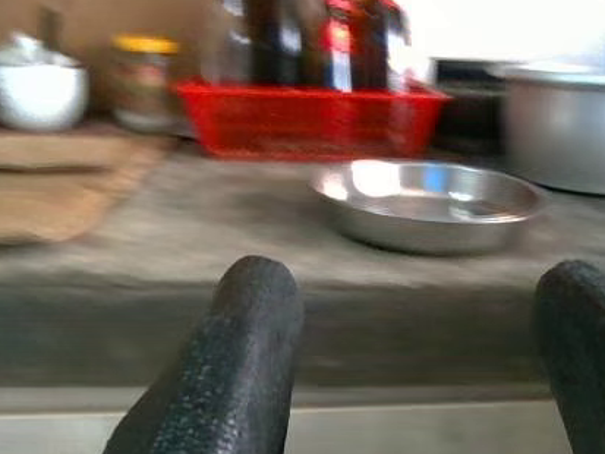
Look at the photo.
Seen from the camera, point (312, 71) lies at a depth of 28 inches.
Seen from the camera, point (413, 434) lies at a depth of 16 inches.
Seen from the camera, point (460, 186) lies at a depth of 20 inches.
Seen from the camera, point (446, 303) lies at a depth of 15 inches.
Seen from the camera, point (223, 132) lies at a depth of 27 inches.
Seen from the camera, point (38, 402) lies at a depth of 16 inches.
